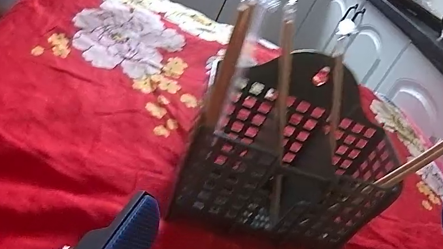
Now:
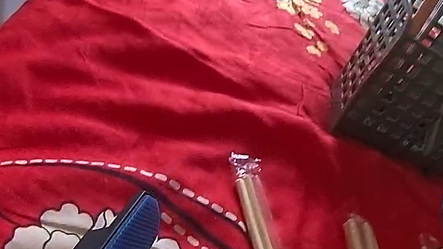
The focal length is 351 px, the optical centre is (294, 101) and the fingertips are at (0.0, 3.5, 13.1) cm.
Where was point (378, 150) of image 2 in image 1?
[216, 229]
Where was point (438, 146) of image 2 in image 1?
[281, 220]
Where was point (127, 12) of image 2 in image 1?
out of view
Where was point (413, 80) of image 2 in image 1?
[226, 168]
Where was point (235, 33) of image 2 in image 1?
[80, 125]
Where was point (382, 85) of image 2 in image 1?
[197, 175]
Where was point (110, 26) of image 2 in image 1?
out of view
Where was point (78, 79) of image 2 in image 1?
out of view
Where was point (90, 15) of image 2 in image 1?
out of view
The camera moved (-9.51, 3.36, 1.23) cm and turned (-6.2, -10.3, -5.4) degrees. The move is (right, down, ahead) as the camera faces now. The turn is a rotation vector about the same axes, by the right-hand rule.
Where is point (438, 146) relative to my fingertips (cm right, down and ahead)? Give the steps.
Match in image 1: (281, 220)
Lens distortion: too large to triangulate
Depth ≈ 28.9 cm
Right of the camera ≈ 12.7 cm
Down from the camera ≈ 3.9 cm
From the fingertips = (right, down, depth) - fingertips = (12.7, 3.9, 28.9) - (0.0, 3.5, 13.1) = (12.7, 0.4, 15.8) cm
Between the fingers? no
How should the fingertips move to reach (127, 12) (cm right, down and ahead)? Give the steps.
Match in image 1: out of view, so can't triangulate
Depth ≈ 24.6 cm
Right of the camera ≈ -13.1 cm
Down from the camera ≈ -7.0 cm
From the fingertips = (right, down, depth) - fingertips = (-13.1, -7.0, 24.6) - (0.0, 3.5, 13.1) = (-13.1, -10.5, 11.5) cm
Between the fingers? no
